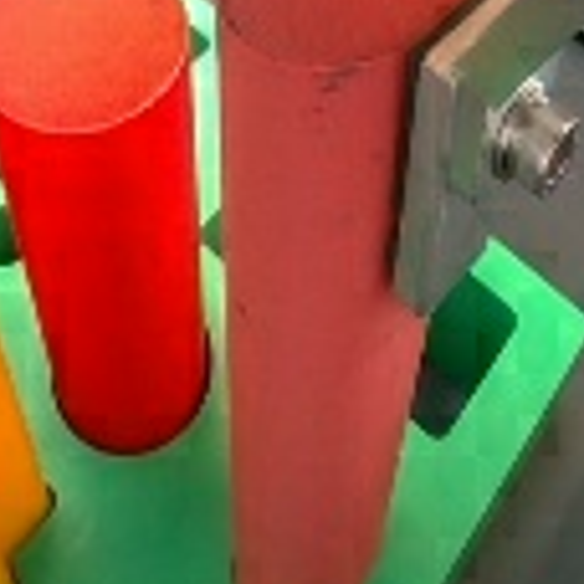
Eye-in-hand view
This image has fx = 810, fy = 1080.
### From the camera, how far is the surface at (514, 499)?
I'd estimate 302 millimeters.

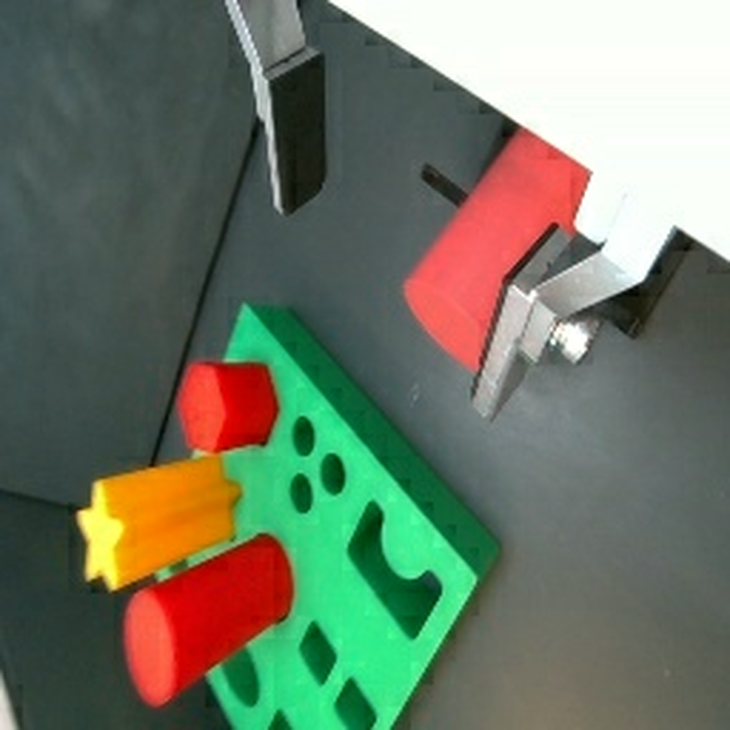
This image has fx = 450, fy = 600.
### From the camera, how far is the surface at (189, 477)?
I'd estimate 339 millimeters.

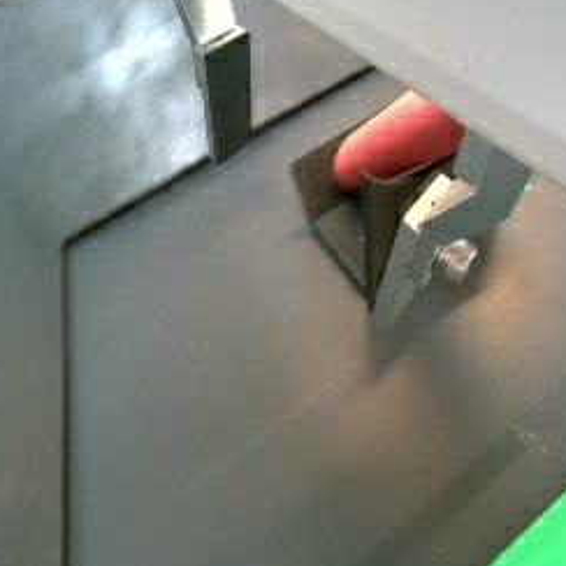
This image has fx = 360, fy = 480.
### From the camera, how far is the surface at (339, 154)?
I'd estimate 291 millimeters.

